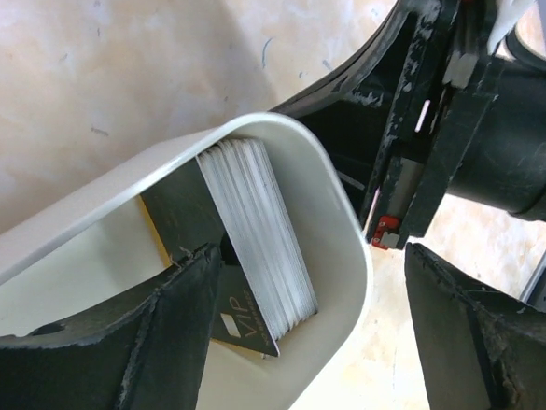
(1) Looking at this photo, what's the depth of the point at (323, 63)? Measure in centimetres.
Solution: 25.8 centimetres.
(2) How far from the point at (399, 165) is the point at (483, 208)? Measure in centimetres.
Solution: 29.9 centimetres.
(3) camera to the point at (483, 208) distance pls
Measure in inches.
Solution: 15.3 inches.
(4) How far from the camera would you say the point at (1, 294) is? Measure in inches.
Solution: 6.6 inches.
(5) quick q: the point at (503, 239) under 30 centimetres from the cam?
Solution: No.
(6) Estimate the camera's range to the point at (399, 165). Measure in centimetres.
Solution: 14.1 centimetres.
